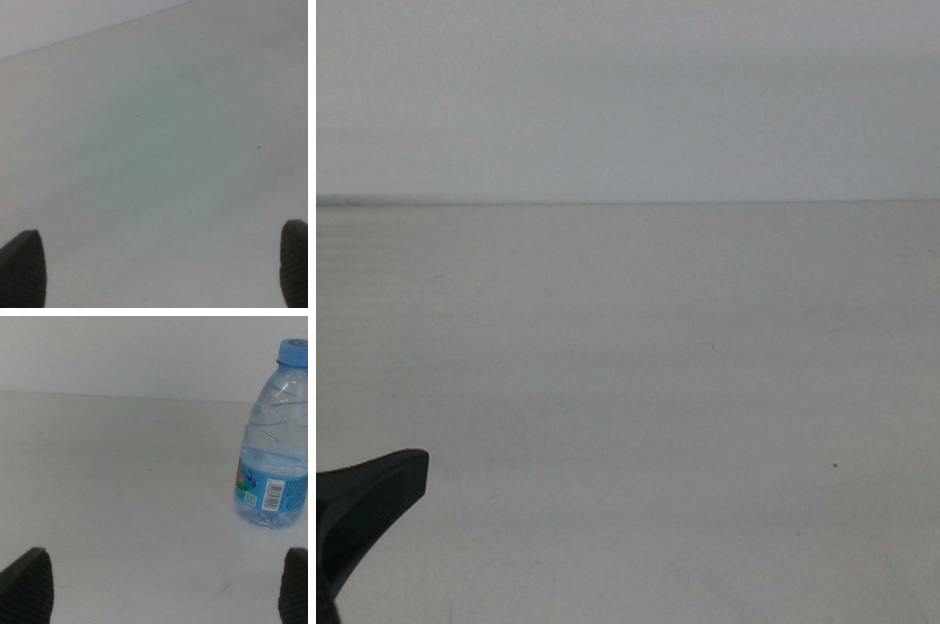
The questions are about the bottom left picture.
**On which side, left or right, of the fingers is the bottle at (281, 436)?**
right

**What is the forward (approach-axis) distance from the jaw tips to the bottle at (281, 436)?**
about 208 mm

